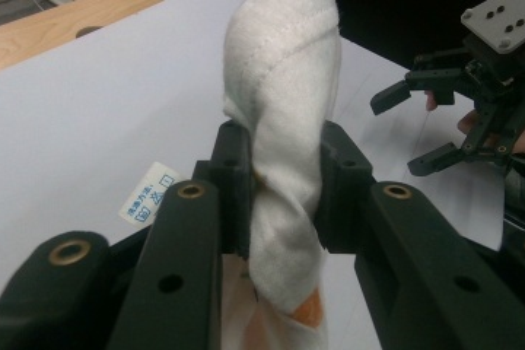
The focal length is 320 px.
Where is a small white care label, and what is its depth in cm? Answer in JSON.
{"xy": [137, 212], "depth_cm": 24.9}
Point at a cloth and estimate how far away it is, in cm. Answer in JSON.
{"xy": [282, 59], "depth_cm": 9.1}
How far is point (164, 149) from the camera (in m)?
0.293
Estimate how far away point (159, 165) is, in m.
0.277
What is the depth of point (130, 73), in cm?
34.7
